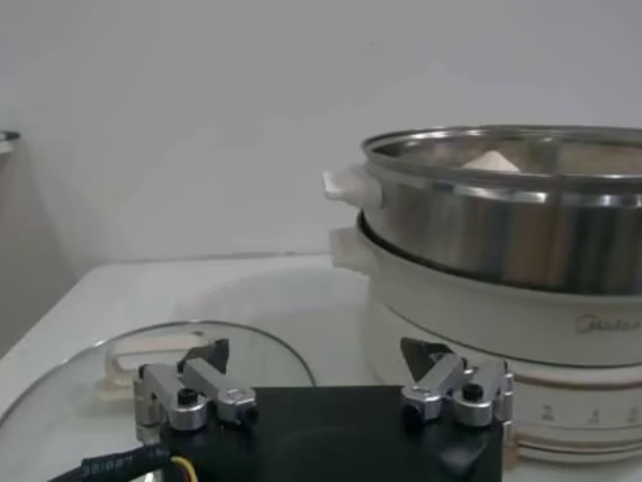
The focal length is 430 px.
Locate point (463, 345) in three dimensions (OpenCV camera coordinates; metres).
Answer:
(0.104, 0.076, 0.320)

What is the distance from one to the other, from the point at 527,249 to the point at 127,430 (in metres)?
0.343

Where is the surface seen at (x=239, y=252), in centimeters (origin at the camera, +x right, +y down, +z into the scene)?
(-13.8, 1.9, 71.9)

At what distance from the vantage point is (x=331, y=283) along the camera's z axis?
0.621 metres

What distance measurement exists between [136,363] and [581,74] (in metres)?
0.714

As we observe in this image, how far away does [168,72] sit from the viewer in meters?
0.617

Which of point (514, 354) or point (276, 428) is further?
point (514, 354)

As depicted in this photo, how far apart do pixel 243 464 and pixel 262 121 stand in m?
0.581

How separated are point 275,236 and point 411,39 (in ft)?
1.175

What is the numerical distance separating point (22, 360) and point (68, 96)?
1.275 feet

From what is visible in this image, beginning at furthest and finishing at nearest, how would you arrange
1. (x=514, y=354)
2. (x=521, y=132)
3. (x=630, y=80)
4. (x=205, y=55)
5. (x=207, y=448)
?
(x=630, y=80), (x=205, y=55), (x=521, y=132), (x=514, y=354), (x=207, y=448)

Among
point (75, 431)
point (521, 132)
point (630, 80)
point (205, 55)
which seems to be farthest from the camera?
point (630, 80)

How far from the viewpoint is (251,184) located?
682 mm

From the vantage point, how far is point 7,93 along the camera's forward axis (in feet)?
1.998

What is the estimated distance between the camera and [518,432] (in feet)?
1.021

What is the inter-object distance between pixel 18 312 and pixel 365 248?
0.687m

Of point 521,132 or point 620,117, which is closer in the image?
point 521,132

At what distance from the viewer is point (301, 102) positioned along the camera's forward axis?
0.644 meters

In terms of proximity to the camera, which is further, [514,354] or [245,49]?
[245,49]

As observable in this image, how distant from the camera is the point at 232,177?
675 millimetres

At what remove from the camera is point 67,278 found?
71.1 centimetres

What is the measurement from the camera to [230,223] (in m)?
0.701

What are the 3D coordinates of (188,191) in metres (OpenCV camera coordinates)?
(-0.213, -0.079, 0.679)
